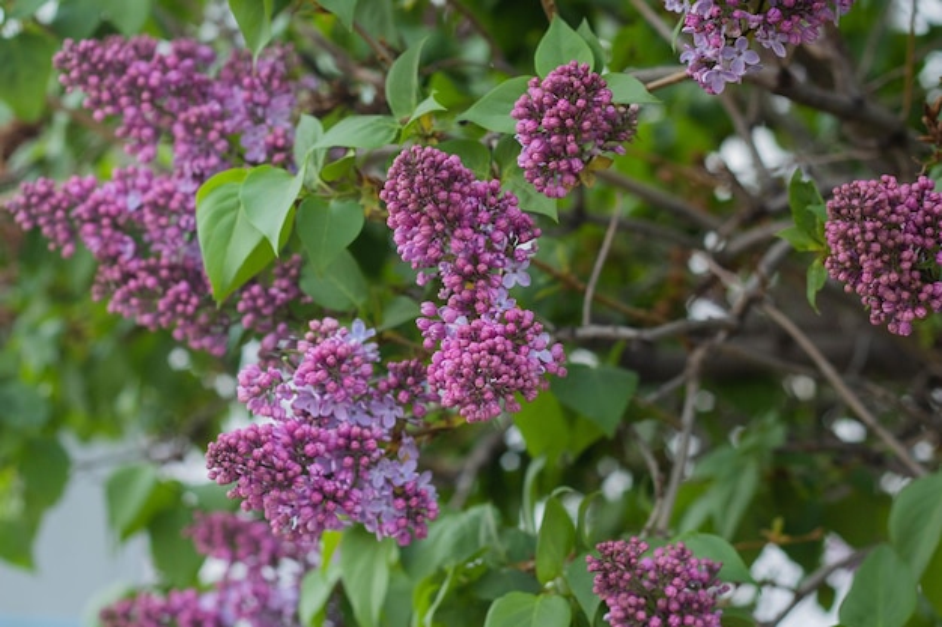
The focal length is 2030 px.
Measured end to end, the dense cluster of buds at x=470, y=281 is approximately 113mm.
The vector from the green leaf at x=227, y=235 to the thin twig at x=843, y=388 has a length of 395mm.
